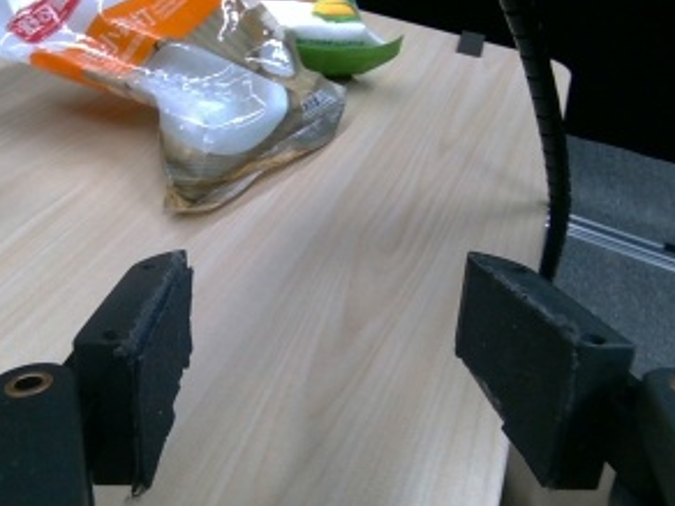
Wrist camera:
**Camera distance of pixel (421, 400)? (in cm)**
19 cm

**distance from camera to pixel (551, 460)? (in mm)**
79 mm

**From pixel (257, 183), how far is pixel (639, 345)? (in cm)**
109 cm

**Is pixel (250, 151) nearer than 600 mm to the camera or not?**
Yes

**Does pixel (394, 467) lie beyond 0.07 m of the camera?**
Yes

